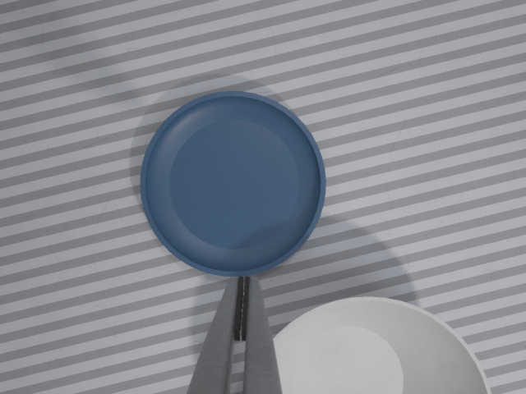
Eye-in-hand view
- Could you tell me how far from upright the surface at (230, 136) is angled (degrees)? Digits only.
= 90
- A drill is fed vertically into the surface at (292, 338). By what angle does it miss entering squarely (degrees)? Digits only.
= 53
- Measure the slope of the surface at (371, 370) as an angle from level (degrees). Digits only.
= 0
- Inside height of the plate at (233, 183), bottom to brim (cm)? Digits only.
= 1.1
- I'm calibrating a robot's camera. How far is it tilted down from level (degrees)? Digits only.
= 90
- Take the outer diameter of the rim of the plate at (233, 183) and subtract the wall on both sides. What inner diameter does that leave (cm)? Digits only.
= 12.7
